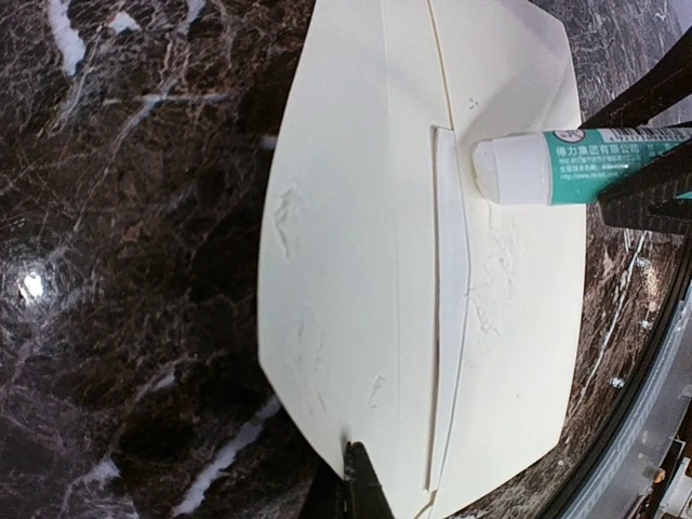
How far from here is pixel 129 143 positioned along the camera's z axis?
2.71 inches

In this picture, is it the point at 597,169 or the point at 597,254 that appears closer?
the point at 597,169

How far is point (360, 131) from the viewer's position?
0.091 meters

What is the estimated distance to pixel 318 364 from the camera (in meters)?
0.093

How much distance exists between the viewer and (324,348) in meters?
0.093

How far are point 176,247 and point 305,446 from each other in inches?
2.53

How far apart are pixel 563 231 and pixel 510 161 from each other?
67 mm

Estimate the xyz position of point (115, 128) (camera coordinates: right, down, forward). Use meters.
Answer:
(-0.048, -0.029, 0.067)

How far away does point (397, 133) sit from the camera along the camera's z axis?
0.316 feet

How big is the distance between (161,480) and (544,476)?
0.203 m

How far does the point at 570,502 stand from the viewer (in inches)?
7.93

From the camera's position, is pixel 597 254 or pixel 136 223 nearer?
pixel 136 223

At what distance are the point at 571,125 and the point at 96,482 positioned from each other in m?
0.217

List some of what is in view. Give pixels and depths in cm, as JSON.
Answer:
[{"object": "letter", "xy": [446, 324], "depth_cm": 11.1}]

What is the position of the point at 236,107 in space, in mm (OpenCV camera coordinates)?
(-23, -35, 78)

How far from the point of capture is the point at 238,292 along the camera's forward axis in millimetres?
84

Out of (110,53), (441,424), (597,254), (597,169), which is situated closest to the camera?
(110,53)

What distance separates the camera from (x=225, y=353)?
0.084 m
